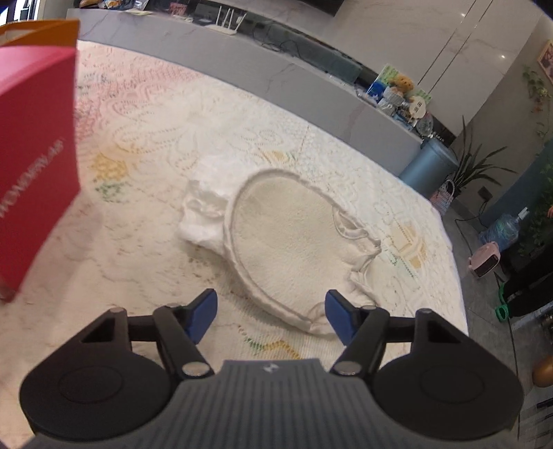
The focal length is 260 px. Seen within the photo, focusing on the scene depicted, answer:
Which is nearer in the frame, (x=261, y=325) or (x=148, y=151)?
(x=261, y=325)

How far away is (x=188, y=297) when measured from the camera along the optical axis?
0.535ft

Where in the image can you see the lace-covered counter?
(145, 131)

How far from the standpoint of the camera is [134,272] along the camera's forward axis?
15.6cm

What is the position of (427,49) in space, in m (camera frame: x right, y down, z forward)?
(1.024, -1.242, 1.158)

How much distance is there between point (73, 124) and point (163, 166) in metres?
0.106

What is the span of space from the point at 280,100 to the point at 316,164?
1.370 m

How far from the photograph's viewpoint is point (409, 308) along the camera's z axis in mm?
244

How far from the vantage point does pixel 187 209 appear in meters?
0.191

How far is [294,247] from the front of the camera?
0.666ft

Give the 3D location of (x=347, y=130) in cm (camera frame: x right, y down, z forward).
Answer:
(46.5, -66.5, 150.2)

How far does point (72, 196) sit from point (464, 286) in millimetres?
1703

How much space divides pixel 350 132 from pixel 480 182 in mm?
1376

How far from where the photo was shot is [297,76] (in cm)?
134.9

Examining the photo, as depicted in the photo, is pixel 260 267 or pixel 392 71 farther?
pixel 392 71

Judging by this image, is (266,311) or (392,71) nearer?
(266,311)

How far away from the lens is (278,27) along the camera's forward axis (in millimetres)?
1344

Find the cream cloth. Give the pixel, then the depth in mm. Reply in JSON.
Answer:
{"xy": [290, 242], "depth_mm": 203}

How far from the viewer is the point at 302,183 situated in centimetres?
22.2
